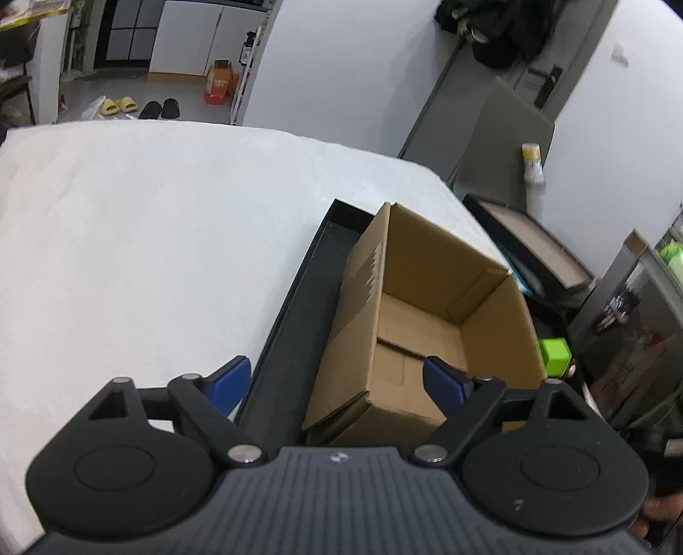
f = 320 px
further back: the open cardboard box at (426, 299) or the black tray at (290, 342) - The open cardboard box
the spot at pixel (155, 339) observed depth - 214 millimetres
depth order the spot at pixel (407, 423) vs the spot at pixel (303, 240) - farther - The spot at pixel (303, 240)
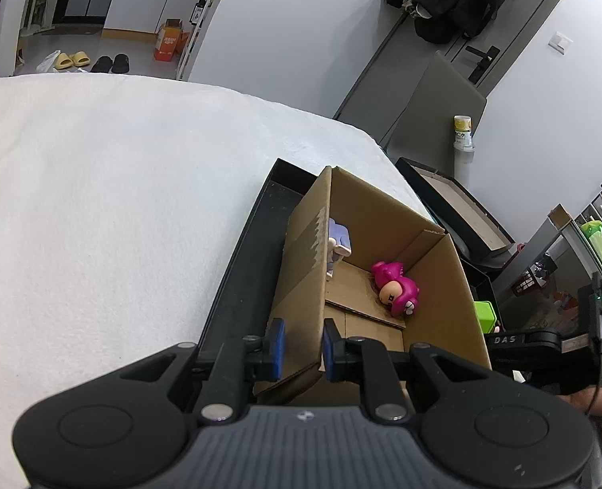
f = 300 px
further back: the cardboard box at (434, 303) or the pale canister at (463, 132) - The pale canister
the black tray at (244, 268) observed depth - 265 millimetres
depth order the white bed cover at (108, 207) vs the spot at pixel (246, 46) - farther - The spot at pixel (246, 46)
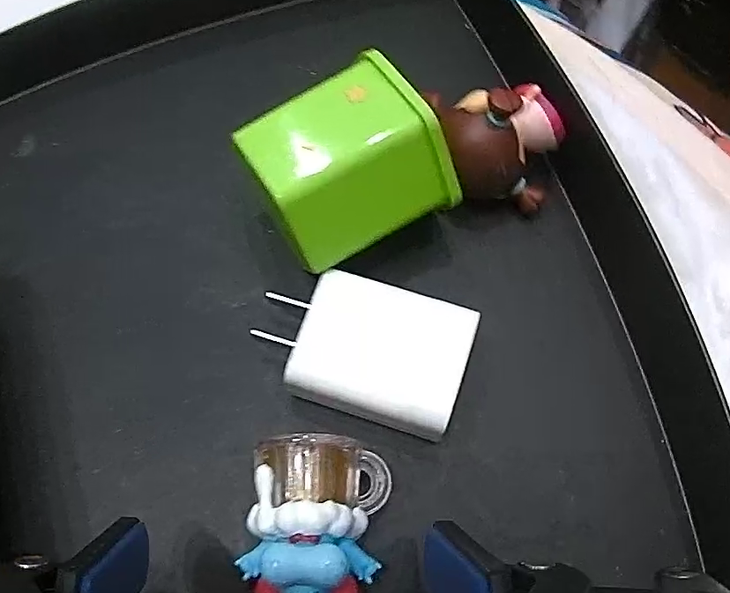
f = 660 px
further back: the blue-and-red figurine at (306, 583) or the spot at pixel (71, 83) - The spot at pixel (71, 83)
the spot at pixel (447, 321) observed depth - 176 millimetres
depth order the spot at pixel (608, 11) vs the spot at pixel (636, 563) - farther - The spot at pixel (608, 11)
